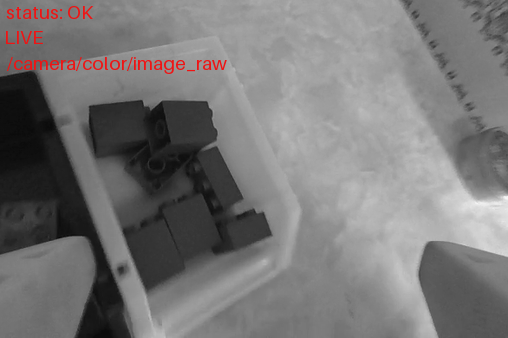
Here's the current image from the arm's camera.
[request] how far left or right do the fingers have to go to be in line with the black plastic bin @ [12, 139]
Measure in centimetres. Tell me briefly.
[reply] Something like 16.7 cm to the left.
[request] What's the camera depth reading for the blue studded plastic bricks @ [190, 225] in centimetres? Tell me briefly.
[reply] Approximately 24.3 cm.
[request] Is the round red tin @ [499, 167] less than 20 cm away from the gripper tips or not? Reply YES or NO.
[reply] NO
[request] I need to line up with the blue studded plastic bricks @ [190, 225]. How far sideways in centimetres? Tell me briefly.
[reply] Maybe 4.7 cm to the left.
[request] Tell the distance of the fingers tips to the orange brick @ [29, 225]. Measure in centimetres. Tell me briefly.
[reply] I estimate 18.9 cm.
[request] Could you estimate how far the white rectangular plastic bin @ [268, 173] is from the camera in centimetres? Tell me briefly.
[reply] Close to 23.6 cm.
